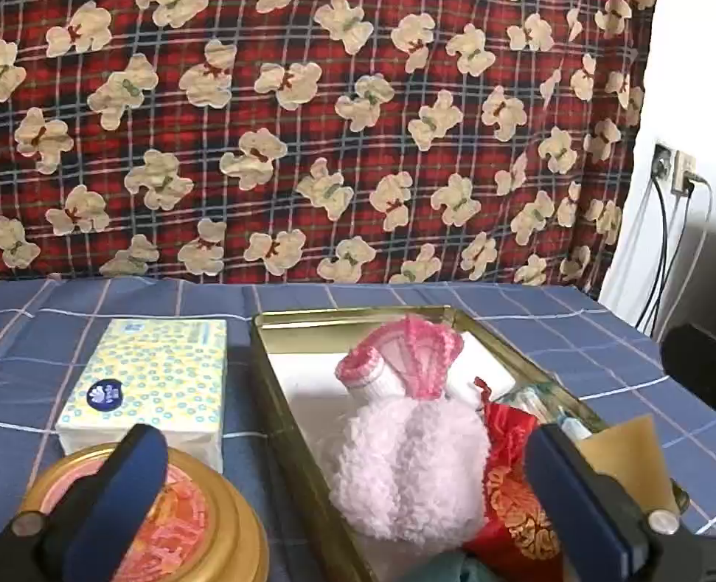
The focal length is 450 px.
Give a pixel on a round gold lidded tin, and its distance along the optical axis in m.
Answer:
(166, 543), 0.142 m

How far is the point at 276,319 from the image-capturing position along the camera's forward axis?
0.35 metres

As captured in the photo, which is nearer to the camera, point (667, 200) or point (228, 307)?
point (228, 307)

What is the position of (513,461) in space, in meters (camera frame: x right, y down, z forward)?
(0.088, 0.095, 0.230)

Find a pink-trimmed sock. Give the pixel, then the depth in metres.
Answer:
[402,361], 0.240 metres

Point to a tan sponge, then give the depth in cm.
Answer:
(634, 454), 18.7 cm

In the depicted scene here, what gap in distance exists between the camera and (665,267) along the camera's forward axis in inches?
29.40

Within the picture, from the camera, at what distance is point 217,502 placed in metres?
0.17

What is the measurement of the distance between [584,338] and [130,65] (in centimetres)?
61.8

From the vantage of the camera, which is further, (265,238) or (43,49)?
(265,238)

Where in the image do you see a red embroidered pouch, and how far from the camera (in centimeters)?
(516, 517), 18.3 centimeters

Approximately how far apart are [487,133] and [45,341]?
22.92 inches

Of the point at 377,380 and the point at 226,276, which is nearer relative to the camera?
the point at 377,380

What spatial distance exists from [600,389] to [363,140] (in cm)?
39.4

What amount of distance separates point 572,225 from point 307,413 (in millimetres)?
585

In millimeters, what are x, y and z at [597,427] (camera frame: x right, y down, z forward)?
(159, 89, 257)

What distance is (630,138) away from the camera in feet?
2.03

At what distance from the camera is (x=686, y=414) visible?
1.207ft

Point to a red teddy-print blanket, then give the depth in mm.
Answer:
(210, 55), 413 mm

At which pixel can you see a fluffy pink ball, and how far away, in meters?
(409, 476), 0.171 meters

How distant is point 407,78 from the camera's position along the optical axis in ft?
1.67

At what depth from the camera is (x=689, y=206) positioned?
76.0cm

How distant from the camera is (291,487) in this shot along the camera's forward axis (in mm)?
240
